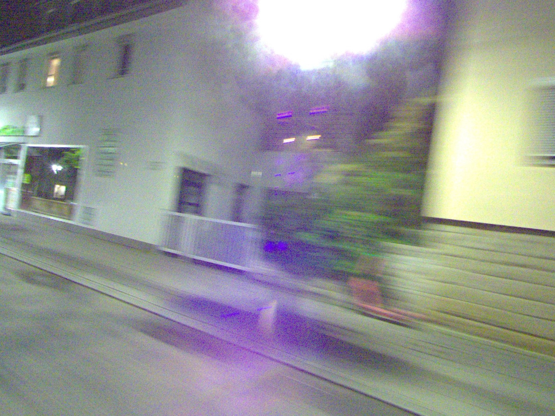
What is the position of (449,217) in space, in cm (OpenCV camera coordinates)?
(297, 16, 594)

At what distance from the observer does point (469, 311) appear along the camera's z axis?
5.67 m

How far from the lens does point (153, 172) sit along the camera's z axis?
10133mm

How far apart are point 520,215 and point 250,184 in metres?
9.49

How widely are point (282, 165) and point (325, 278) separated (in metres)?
6.91

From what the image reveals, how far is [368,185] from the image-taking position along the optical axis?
7106 millimetres

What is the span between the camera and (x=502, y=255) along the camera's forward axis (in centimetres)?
556

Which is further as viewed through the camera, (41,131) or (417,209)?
(41,131)

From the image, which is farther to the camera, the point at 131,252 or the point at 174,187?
the point at 174,187

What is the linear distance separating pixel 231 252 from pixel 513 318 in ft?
19.9

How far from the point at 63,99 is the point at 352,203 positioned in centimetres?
1210

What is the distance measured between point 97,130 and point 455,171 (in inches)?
437

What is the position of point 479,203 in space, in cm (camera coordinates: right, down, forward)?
(335, -7, 574)

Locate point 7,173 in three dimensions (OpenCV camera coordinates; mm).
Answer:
(-12926, -1588, 16242)

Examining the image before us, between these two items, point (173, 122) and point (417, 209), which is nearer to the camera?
point (417, 209)

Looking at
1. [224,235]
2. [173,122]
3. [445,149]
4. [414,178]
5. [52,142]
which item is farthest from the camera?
[52,142]

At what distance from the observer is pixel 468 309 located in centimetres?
567

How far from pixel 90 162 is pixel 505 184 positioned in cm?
1193

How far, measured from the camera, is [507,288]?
5.44 m

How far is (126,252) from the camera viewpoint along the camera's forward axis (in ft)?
30.1

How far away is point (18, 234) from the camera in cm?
976

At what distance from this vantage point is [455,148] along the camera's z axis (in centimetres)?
602

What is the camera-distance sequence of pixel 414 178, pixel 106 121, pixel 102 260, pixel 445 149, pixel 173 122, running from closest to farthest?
pixel 445 149 < pixel 414 178 < pixel 102 260 < pixel 173 122 < pixel 106 121
